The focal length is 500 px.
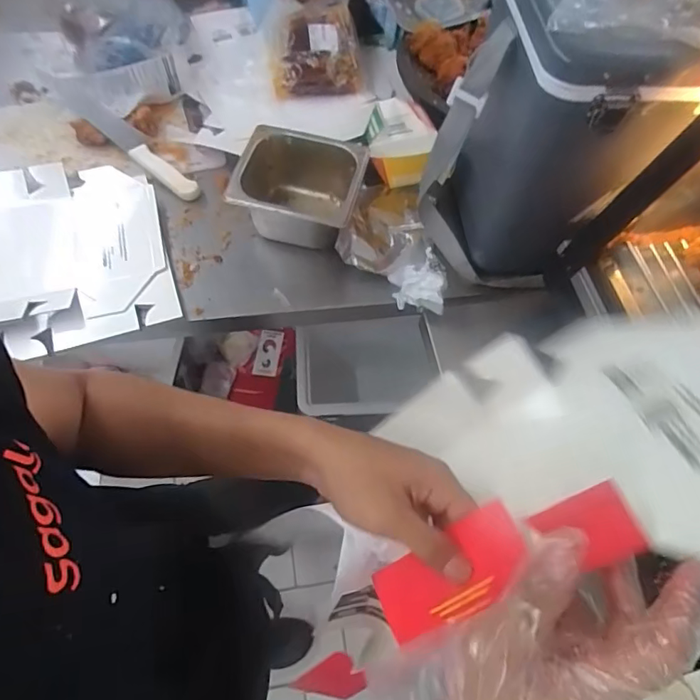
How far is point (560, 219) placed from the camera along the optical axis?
2.206ft

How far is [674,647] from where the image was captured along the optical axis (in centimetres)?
22.5

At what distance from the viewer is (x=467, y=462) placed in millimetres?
457

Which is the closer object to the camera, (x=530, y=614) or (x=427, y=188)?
(x=530, y=614)

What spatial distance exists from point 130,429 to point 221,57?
0.800 metres

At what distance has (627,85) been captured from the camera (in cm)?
48.6

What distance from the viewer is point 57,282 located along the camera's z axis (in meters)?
0.701

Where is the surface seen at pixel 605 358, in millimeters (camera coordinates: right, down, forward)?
(208, 7, 410)

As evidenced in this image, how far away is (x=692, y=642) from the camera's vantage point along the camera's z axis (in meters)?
0.222

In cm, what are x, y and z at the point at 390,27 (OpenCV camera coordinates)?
(8.1, -63.6, 99.2)

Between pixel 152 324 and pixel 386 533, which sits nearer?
pixel 386 533

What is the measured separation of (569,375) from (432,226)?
0.397 metres

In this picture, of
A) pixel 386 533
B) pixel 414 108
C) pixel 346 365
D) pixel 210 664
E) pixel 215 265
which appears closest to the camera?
pixel 386 533

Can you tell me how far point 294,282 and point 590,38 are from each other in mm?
448

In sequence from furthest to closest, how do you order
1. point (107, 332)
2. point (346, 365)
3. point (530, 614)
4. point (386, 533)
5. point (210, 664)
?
point (346, 365) > point (107, 332) > point (210, 664) > point (386, 533) > point (530, 614)

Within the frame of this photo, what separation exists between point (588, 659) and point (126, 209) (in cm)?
77.6

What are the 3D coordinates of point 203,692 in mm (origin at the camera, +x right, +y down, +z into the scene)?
(-126, 295, 433)

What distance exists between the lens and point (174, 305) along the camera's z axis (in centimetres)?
68.6

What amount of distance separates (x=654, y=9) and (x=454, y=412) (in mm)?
397

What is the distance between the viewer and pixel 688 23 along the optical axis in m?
0.438

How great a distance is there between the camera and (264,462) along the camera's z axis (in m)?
0.367

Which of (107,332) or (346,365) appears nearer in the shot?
(107,332)

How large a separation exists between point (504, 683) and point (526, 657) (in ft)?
0.053
